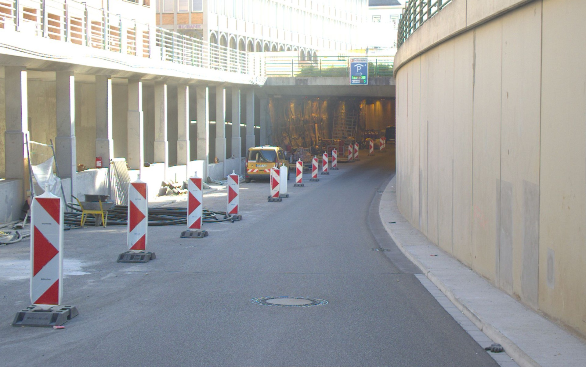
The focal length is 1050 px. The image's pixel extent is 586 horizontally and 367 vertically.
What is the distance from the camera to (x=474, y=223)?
572 inches

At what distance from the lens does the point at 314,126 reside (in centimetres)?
7829

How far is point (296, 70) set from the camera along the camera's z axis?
226 feet

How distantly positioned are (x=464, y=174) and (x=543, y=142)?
5.49 meters

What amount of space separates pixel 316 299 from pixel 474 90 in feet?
14.0

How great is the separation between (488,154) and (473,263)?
1908 mm

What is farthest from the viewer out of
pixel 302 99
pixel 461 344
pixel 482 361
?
pixel 302 99

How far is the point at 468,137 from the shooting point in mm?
14989

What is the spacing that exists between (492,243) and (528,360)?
5179 mm

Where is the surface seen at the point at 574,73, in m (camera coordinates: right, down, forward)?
(2.39, -0.89, 8.83)

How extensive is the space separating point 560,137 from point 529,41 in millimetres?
1609

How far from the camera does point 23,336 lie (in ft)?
30.4

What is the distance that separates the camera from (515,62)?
11393mm

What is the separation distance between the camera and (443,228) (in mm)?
18426

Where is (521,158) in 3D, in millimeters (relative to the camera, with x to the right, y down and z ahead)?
(2451, -220, 11128)

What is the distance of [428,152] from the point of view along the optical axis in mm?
22024

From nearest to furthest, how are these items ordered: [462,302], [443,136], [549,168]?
[549,168]
[462,302]
[443,136]

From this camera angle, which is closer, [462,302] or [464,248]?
[462,302]

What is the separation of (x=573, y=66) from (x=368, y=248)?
1036 cm

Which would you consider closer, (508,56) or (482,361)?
(482,361)

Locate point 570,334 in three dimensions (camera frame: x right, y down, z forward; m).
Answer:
(2.39, 1.31, 8.96)

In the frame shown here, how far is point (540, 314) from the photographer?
1010 centimetres
